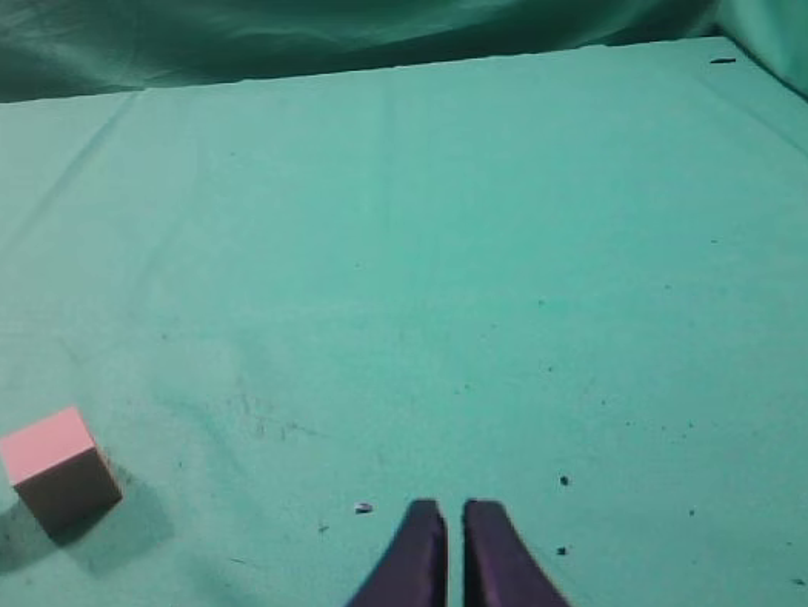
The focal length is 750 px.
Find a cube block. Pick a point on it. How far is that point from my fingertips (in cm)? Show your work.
Where the fingertips would meet: at (448, 500), depth ≈ 12.1 cm
Cube block: at (57, 469), depth ≈ 28.3 cm
Ahead = object depth − fingertip depth = 28.3 − 12.1 = 16.2 cm
Right of the fingertips ≈ -14.7 cm
Down from the fingertips ≈ 2.2 cm
Straight-line distance = √(ahead² + right² + down²) = √(16.2² + (-14.7)² + 2.2²) = 22.0 cm
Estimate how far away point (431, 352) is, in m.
0.359
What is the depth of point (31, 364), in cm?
38.5
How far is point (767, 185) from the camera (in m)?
0.445
